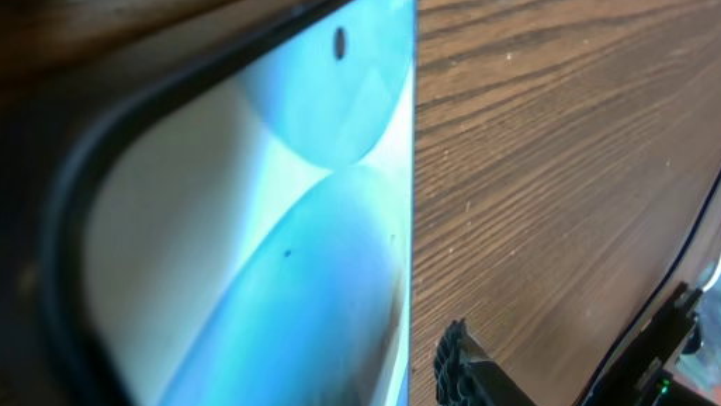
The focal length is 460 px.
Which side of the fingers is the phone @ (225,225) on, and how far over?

0.015 meters left.

